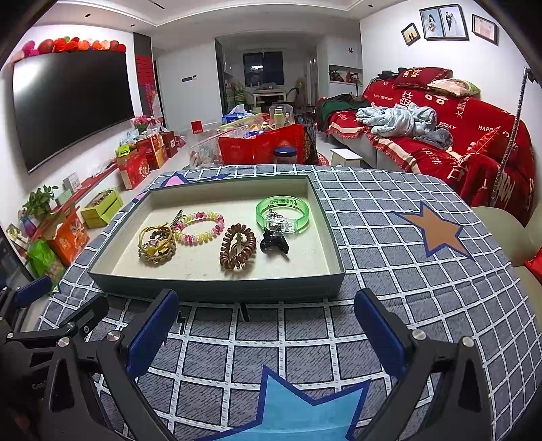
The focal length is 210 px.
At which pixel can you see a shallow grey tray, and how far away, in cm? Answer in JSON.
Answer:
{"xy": [217, 289], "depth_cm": 18.1}

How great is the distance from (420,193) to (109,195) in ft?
6.63

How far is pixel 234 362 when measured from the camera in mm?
147

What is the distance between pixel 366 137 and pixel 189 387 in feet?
5.89

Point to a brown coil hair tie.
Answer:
(237, 246)

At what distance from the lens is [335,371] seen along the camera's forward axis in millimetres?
134

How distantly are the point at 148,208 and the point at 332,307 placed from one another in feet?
1.11

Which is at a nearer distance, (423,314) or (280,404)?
(280,404)

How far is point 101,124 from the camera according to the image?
159.4 cm

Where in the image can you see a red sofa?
[457, 142]

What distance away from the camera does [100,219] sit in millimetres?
1322

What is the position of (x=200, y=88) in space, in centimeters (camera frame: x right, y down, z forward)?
(-144.1, -320.9, 368.2)

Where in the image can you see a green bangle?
(283, 213)

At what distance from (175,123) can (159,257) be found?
4.98 metres

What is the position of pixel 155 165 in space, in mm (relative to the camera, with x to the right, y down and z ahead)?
(-1358, -823, 2245)

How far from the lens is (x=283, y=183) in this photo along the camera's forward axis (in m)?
0.34

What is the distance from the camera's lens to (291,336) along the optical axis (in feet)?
0.54

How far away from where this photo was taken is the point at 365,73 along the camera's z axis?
2442mm

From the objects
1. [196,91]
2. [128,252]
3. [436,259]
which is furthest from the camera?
[196,91]

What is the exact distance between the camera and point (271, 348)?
0.513 feet

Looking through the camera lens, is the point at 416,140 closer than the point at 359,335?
No
